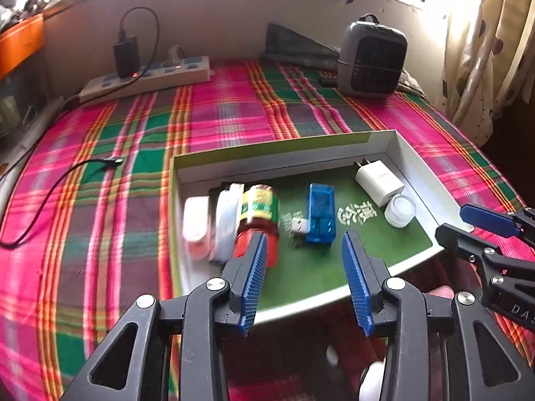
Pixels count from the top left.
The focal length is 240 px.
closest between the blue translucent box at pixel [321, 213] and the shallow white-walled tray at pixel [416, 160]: The blue translucent box
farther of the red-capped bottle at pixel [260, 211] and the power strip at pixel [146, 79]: The power strip
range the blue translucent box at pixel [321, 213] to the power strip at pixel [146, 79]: 357 millimetres
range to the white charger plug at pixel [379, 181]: 222 millimetres
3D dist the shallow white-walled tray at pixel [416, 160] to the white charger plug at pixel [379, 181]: 58 millimetres
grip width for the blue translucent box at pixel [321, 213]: 23 millimetres
